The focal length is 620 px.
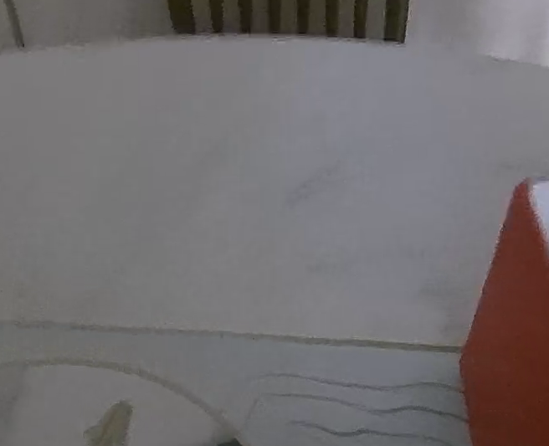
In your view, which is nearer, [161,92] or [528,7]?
[161,92]

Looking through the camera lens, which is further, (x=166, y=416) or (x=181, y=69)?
(x=181, y=69)

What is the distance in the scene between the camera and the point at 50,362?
0.953 ft

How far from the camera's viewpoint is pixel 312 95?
445 mm

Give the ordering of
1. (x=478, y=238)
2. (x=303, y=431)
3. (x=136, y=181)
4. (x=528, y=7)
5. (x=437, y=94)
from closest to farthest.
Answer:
(x=303, y=431) → (x=478, y=238) → (x=136, y=181) → (x=437, y=94) → (x=528, y=7)

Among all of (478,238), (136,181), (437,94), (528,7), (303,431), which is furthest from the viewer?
(528,7)

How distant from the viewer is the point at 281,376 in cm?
27.8

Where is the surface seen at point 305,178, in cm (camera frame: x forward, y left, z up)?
(37.8, -1.8, 2.7)

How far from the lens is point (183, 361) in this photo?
0.29m

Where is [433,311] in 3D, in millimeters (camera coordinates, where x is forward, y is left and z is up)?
(301, -79, -42)

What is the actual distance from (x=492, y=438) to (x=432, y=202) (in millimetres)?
170

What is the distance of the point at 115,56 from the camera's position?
512 mm

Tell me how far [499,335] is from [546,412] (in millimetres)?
54

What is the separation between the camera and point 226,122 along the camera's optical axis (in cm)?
42.6

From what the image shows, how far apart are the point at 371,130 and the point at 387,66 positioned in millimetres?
88

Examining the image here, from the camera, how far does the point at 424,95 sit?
44.1 centimetres

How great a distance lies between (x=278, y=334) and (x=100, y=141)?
0.683 feet

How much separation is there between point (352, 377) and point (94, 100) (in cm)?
30.4

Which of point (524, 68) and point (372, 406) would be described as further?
point (524, 68)

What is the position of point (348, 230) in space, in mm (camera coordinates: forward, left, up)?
(345, -41, -4)

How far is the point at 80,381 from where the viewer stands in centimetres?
28.2

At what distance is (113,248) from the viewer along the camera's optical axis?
34.5 centimetres

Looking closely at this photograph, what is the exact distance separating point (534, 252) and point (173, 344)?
17.7 centimetres
